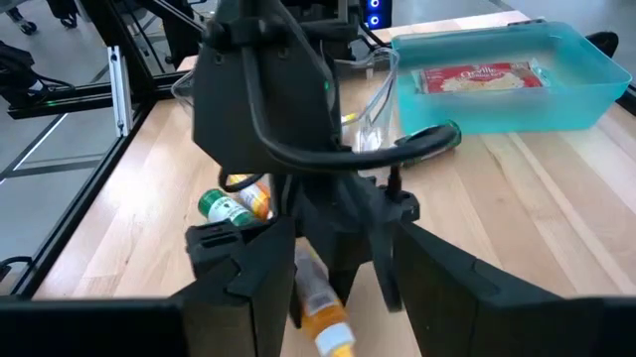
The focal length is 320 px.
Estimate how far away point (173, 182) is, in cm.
43.4
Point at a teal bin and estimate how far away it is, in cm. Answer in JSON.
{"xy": [563, 105], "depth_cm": 37.8}
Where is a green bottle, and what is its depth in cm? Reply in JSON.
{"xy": [220, 207], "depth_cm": 34.6}
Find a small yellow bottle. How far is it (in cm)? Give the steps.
Location: (325, 326)
Endpoints: (302, 308), (337, 297)
Apparent size = √((337 - 302)² + (308 - 297)²) = 37 px
True size ≈ 3.0 cm
Distance = focal length · true size / apparent size = 320 · 3.0 / 37 = 25.9 cm
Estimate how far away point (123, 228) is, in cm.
38.6
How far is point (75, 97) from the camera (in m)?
0.625
